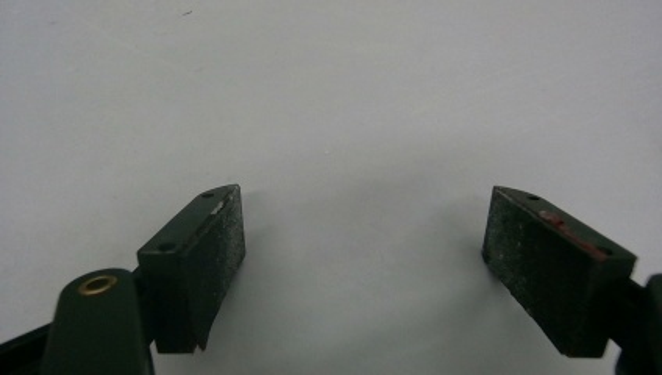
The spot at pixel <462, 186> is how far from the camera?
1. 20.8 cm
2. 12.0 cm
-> 2.
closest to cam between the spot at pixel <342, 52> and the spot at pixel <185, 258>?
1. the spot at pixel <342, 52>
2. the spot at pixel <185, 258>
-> 2.
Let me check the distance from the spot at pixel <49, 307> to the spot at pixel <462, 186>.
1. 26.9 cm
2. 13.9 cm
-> 2.
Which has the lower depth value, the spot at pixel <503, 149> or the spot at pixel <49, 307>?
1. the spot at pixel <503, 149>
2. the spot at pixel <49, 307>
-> 2.
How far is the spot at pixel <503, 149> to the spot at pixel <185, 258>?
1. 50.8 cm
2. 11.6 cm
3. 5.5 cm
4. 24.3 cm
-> 2.
